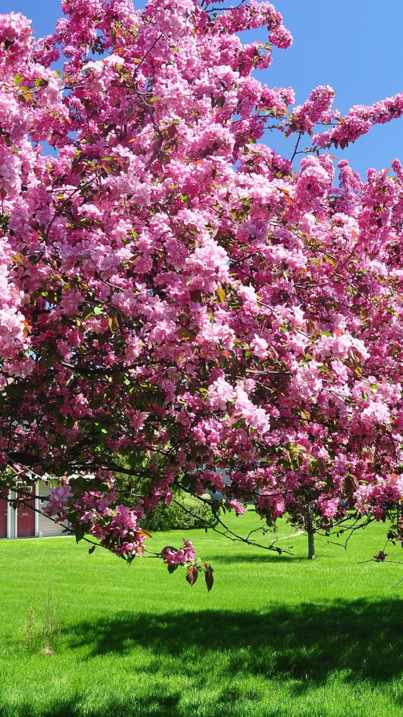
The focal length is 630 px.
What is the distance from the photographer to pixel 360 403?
4074mm

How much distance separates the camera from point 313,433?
5488 millimetres

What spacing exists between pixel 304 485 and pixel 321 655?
322 centimetres

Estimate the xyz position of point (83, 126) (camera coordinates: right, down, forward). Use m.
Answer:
(-0.98, -1.93, 5.24)

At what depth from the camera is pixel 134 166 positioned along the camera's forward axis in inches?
154

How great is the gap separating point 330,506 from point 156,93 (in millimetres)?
6212

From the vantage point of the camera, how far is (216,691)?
22.4 ft

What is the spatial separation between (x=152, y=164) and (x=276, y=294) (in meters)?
1.22

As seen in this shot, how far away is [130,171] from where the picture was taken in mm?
3854

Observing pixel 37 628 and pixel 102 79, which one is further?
pixel 37 628

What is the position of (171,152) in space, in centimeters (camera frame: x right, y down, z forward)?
(-20, -137, 418)

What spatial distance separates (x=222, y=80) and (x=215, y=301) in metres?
1.83

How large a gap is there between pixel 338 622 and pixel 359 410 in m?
7.37

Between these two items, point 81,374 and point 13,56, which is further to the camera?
point 81,374

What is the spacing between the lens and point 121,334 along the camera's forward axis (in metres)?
3.75

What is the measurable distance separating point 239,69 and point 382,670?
718 cm

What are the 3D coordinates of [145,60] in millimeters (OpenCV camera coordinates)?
(-396, -2118, 4492)

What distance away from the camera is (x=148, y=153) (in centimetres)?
419

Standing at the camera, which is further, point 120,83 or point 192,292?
point 120,83

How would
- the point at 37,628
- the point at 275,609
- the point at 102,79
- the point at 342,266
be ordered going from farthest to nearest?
the point at 275,609
the point at 37,628
the point at 342,266
the point at 102,79

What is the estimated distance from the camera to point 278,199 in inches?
150

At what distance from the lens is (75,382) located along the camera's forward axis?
4.91m

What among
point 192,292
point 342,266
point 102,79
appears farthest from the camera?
point 342,266
